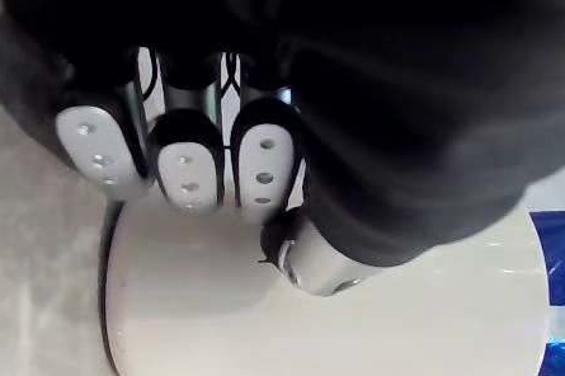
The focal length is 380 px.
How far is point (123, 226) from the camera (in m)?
0.132
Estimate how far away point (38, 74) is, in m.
0.094
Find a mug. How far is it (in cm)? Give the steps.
Pixel: (441, 333)
Edge pixels: (108, 342), (539, 368)
Size in the image = sqrt((539 - 108)^2 + (368 - 342)^2) = 432 px
Actual size ≈ 14.6 cm
Distance = focal length * actual size / size in the image = 380 * 14.6 / 432 = 12.8 cm
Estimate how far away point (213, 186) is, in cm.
10.2
